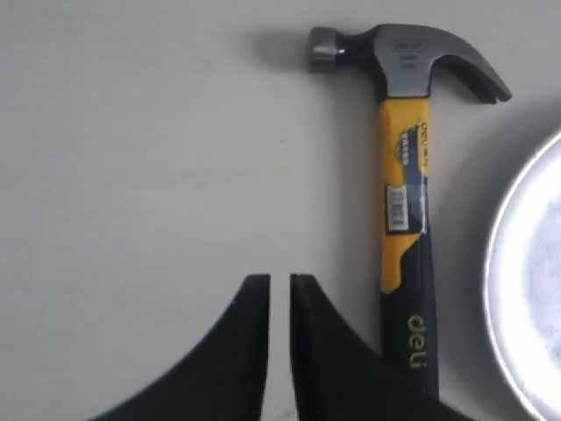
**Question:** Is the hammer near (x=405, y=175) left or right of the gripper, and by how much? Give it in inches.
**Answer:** 2.5in to the right to line up with the hammer near (x=405, y=175).

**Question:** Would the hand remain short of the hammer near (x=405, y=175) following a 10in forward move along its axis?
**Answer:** nope

